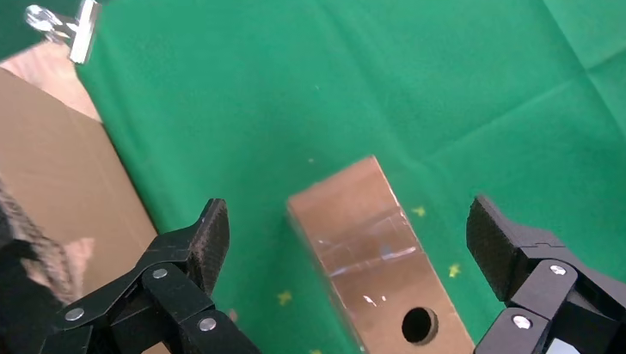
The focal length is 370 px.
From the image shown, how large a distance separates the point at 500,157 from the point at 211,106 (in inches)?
8.72

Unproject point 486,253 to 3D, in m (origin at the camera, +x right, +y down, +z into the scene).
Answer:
(0.065, 0.028, 0.136)

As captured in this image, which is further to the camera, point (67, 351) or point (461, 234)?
point (461, 234)

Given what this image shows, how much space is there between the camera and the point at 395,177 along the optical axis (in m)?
0.279

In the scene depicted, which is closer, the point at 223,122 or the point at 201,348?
the point at 201,348

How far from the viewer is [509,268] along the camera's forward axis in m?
0.119

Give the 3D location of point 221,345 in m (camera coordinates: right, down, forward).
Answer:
(-0.019, 0.036, 0.078)

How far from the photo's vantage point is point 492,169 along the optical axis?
0.919 feet

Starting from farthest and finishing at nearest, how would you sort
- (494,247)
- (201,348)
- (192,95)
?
(192,95) → (494,247) → (201,348)

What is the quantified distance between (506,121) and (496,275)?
0.620 feet

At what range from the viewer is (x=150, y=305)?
99mm

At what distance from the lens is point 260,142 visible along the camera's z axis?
0.279 meters

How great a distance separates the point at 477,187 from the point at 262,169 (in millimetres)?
165

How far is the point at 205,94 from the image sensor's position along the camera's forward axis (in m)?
0.275

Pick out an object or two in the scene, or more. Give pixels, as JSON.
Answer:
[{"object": "box", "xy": [371, 261]}]

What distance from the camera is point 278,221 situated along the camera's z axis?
280mm

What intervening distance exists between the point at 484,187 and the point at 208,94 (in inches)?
8.65

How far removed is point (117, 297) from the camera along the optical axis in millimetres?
97
